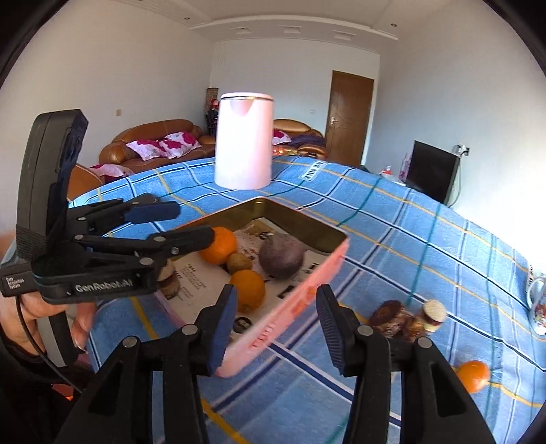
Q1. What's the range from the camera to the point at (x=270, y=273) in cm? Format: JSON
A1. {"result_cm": 21.9}

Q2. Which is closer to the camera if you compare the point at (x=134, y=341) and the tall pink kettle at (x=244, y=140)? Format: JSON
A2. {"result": "point at (x=134, y=341)"}

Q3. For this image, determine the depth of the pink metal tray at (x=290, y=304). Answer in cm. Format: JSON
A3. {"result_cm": 15.8}

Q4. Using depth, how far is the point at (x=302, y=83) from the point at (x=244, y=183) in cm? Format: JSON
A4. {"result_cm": 412.9}

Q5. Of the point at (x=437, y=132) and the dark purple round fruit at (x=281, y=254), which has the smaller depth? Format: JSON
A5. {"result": "dark purple round fruit at (x=281, y=254)"}

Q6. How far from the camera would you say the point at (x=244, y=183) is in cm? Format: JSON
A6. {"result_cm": 45.0}

